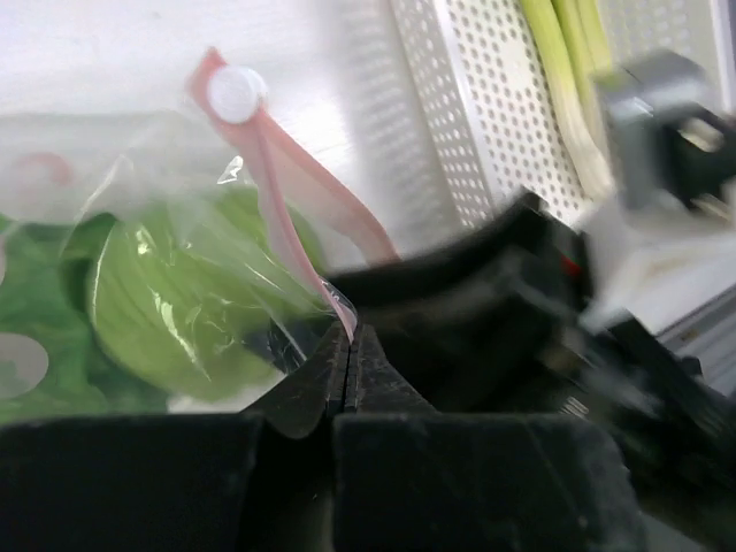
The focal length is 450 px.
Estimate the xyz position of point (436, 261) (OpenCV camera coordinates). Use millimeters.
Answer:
(27, -9, 185)

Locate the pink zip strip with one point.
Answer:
(288, 225)

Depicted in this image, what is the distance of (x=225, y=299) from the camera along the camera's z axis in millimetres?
245

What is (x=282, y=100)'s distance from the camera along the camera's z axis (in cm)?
29.9

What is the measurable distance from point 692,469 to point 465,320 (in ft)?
0.265

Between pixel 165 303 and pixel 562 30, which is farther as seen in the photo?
pixel 562 30

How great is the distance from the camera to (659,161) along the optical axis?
0.118 m

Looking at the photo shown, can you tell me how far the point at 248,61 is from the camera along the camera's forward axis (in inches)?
11.36

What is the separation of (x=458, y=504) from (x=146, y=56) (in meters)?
0.312

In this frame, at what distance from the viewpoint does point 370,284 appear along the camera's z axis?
7.75 inches

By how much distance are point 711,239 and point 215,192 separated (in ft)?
0.835

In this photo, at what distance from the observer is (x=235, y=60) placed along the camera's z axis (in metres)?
0.285

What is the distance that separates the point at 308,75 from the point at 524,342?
0.820 ft

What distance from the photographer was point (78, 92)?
25.4 cm

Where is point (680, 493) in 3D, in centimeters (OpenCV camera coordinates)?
(9.3, 6.4, 13.5)

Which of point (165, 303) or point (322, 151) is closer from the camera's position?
point (165, 303)

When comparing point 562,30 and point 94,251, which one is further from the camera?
point 562,30

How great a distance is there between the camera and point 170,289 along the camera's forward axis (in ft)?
0.814
